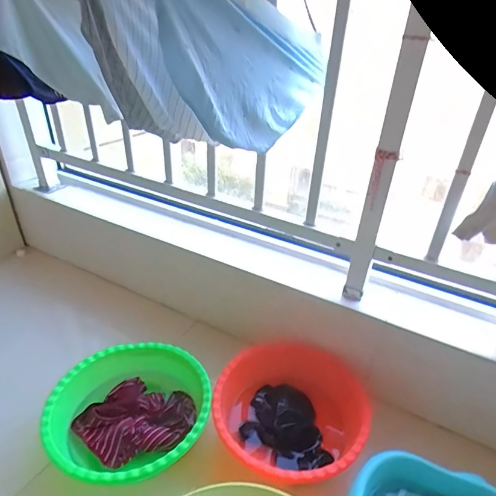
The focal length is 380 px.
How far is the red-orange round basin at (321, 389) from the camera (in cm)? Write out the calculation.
Edges: (211, 411), (372, 411)
Actual span ≈ 32.9 cm
Span in the image = 372 − 211 = 161 px
Distance from the camera = focal length × actual span ÷ span in the image = 380 × 32.9 ÷ 161 = 77.7 cm
